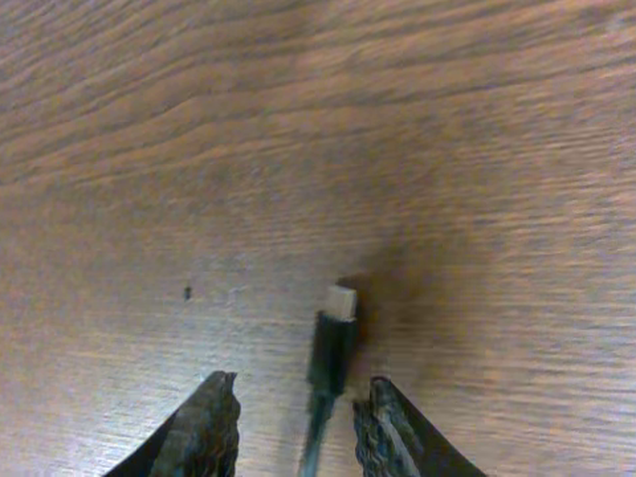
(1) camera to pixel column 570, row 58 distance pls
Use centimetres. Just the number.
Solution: 8.4
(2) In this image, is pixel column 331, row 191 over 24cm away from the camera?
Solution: no
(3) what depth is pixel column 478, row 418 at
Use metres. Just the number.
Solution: 0.102
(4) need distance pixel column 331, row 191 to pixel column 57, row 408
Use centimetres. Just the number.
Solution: 15.6
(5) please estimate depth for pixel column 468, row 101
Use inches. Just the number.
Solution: 3.6
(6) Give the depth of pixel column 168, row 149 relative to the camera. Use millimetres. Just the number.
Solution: 130
